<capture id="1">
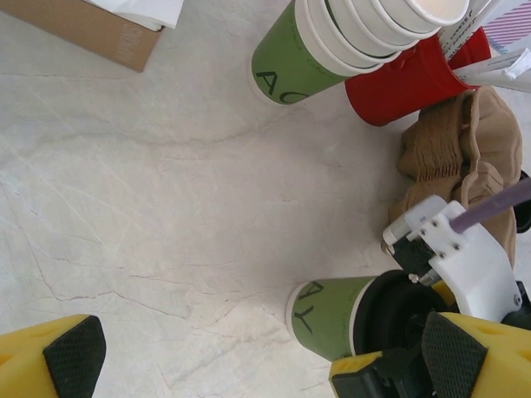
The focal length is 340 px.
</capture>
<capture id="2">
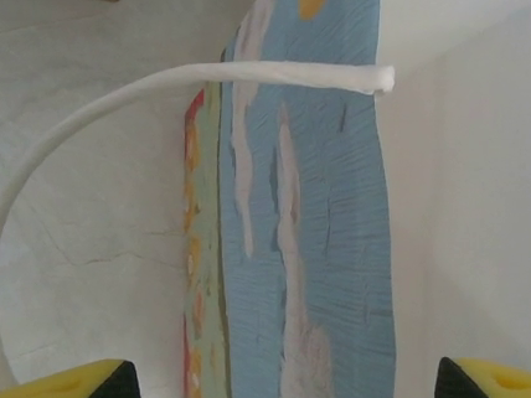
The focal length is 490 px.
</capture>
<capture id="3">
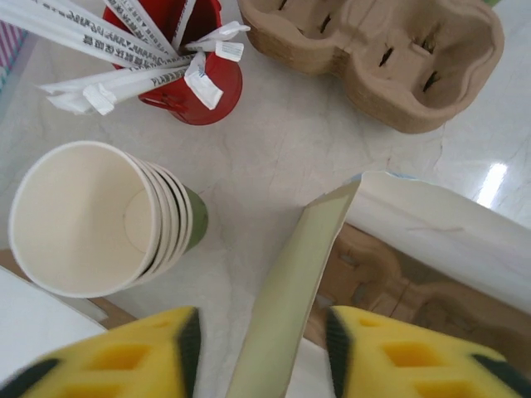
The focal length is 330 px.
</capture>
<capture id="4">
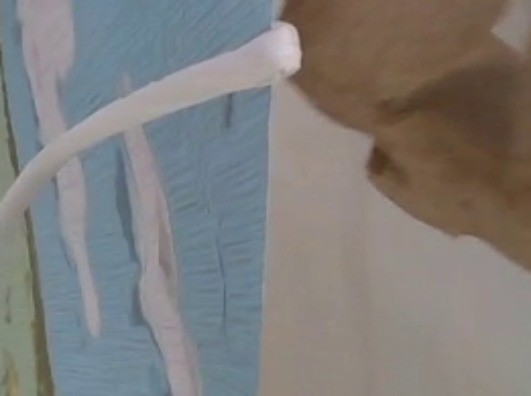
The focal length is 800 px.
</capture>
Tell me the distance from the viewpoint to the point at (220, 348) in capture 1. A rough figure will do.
Seen from the camera, the point at (220, 348) in capture 1 lies at a depth of 28 cm.
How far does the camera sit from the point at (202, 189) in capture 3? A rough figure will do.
The camera sees the point at (202, 189) in capture 3 at a depth of 35 cm.
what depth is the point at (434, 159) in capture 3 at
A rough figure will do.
The camera sees the point at (434, 159) in capture 3 at a depth of 33 cm.
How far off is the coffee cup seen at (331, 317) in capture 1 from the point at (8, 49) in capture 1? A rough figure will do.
A string stretched from the point at (8, 49) in capture 1 to the coffee cup seen at (331, 317) in capture 1 would measure 30 cm.
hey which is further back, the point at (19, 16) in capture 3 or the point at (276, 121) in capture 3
As for the point at (19, 16) in capture 3 and the point at (276, 121) in capture 3, the farther away is the point at (276, 121) in capture 3.
